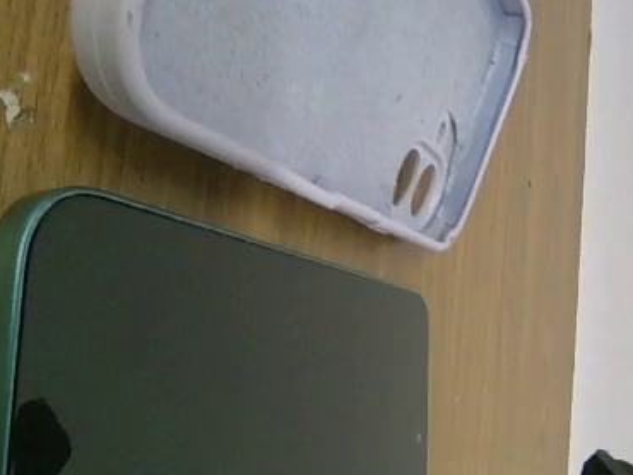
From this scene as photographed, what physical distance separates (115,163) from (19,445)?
5.3cm

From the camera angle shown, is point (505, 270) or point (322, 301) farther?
point (505, 270)

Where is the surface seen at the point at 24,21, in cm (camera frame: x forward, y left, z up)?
(10.1, 4.4, 3.3)

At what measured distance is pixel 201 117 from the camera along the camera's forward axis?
0.375 feet

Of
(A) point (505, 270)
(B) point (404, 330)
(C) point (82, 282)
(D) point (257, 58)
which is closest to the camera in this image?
(C) point (82, 282)

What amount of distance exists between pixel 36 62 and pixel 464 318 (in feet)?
0.605

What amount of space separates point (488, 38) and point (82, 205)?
143mm

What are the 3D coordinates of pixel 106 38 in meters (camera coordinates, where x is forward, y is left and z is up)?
(0.090, 0.028, 0.027)

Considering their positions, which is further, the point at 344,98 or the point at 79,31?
the point at 344,98

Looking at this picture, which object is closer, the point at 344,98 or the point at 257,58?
the point at 257,58

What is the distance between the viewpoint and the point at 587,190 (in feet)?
1.385

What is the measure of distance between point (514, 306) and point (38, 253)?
9.75 inches

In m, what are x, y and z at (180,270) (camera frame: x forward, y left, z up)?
(0.104, 0.021, -0.005)

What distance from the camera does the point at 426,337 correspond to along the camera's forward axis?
0.202 meters

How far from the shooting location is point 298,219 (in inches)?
6.32

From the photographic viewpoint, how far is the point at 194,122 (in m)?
0.111

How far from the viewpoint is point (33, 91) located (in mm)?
102

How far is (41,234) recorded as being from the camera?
8.2 centimetres

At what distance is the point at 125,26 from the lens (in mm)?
91

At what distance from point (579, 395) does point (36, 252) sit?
15.52 inches

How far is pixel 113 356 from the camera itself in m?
0.092

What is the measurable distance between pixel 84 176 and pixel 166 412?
41mm

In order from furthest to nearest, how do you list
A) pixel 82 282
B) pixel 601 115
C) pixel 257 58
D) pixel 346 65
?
1. pixel 601 115
2. pixel 346 65
3. pixel 257 58
4. pixel 82 282
